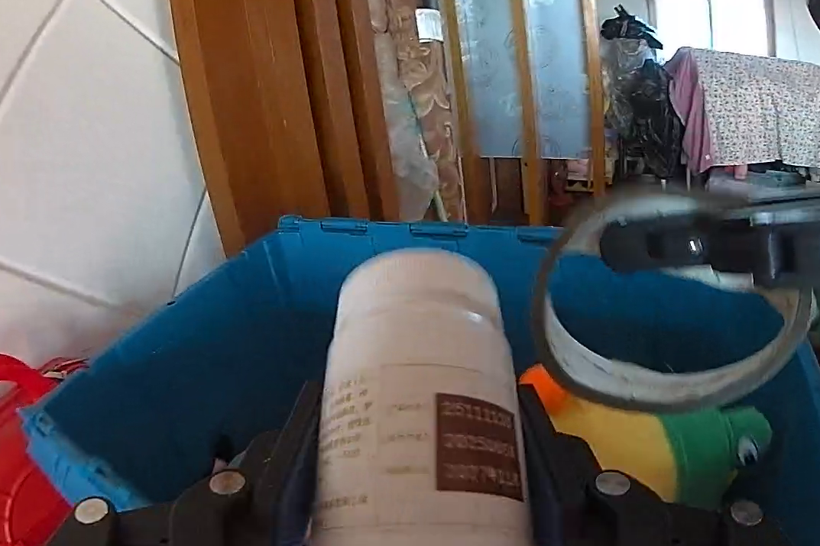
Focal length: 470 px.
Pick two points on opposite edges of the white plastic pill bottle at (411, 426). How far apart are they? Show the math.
Physical span ≈ 4.2 cm
Opposite edges: (320, 426), (520, 426)
Apparent span = 520 - 320 = 200 px
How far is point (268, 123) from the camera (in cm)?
75.4
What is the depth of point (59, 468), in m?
0.236
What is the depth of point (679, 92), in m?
2.847
